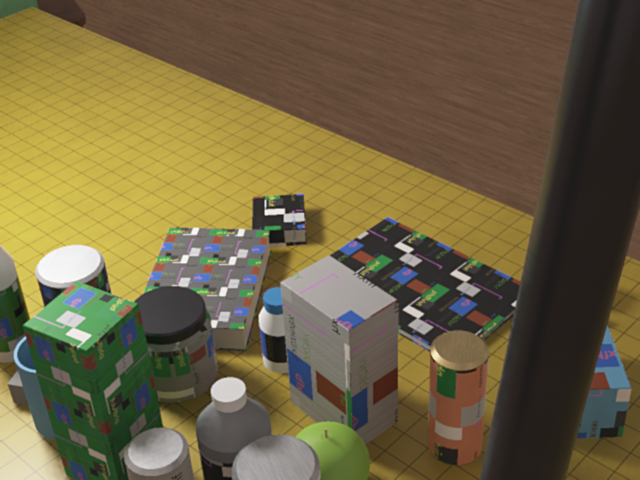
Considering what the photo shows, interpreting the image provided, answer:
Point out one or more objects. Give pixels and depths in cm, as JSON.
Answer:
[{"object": "book", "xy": [217, 276], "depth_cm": 116.6}, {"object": "bottle", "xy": [228, 427], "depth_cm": 85.8}]

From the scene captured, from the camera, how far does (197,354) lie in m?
1.02

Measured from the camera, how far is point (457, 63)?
125.86 inches

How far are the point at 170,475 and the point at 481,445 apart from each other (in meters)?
0.32

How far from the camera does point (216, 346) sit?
1111 millimetres

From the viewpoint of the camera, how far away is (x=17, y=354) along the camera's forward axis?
981 mm

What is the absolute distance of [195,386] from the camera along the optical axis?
1036 mm

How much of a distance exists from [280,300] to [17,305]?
0.29 m

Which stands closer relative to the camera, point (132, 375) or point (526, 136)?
point (132, 375)

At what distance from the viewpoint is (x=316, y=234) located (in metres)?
1.28

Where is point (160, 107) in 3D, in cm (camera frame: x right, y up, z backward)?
(-25.6, 21.2, -158.6)

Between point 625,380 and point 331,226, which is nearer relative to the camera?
point 625,380

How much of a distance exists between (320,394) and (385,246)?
30.8 cm

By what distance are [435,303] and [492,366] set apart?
0.367 feet

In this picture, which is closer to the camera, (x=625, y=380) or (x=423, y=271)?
(x=625, y=380)

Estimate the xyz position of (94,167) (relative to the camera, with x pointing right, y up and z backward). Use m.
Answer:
(-0.329, 0.106, -1.444)

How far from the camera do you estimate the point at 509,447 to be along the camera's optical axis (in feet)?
1.88

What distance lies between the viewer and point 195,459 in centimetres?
98.2
